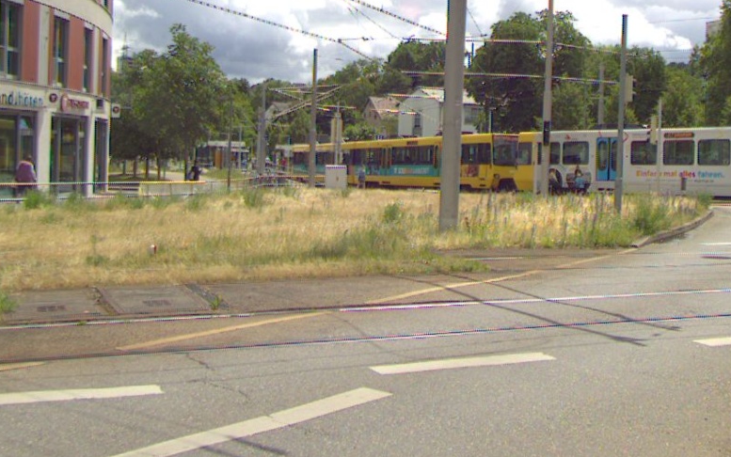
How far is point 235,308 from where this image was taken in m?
8.95

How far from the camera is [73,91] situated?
38368 millimetres

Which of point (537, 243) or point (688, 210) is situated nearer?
point (537, 243)

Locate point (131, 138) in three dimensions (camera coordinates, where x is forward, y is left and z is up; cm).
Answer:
(5275, 1343, 499)

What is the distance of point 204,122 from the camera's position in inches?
1876

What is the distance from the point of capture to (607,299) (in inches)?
379

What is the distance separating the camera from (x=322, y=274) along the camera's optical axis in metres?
11.0

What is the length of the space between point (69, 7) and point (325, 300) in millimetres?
31572

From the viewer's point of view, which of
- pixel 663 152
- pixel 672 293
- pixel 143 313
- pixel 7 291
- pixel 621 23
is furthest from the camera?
pixel 663 152

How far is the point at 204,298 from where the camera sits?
9355 millimetres

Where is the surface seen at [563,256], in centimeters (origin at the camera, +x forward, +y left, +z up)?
(1356, -287, -38)

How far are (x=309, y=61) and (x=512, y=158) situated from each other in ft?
42.4

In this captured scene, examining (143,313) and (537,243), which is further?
(537,243)

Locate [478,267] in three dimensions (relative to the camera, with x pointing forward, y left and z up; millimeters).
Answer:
(12249, -1484, -486)

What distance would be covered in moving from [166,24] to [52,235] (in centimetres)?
3329

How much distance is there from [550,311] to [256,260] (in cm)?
434

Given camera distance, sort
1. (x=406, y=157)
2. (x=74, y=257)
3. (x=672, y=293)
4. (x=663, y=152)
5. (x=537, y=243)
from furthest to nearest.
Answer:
(x=406, y=157) > (x=663, y=152) > (x=537, y=243) > (x=74, y=257) > (x=672, y=293)

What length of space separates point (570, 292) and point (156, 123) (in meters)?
37.8

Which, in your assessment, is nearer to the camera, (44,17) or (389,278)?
(389,278)

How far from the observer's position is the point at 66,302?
893 cm

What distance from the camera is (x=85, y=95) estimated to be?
40.0 meters

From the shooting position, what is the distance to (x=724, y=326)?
831 cm

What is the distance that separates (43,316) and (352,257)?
5.02m
